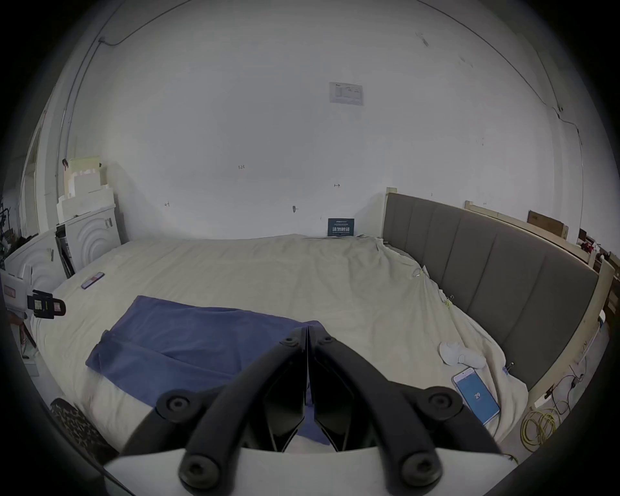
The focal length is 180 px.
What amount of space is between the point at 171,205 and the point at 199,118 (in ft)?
2.175

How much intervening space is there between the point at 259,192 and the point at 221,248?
42.6cm

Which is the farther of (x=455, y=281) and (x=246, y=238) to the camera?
(x=246, y=238)

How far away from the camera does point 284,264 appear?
2.514 feet

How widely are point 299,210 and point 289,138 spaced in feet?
1.550

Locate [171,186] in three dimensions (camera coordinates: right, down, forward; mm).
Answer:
(-1015, -455, 1046)

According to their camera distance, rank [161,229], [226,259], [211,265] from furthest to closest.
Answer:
[161,229]
[226,259]
[211,265]

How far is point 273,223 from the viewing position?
119.2 cm

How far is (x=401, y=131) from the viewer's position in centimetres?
99.0

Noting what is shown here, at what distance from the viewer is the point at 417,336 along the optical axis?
381 millimetres

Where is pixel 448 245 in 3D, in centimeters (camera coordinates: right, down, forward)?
(47.4, -1.1, 51.6)

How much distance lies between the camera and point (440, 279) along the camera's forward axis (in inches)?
21.33

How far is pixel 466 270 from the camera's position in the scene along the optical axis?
421 millimetres

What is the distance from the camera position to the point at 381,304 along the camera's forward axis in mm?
510

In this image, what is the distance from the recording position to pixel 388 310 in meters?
0.480

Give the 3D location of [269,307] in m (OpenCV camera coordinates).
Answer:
(-0.120, 0.174, 0.514)

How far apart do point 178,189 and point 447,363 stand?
64.32 inches

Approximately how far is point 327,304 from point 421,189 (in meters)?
1.142

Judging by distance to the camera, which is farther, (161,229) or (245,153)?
(161,229)

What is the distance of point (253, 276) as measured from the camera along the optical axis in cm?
67.4

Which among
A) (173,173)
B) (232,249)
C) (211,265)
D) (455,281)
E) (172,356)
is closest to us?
(172,356)

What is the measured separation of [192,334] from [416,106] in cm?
173.0

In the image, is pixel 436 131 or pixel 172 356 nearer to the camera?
pixel 172 356
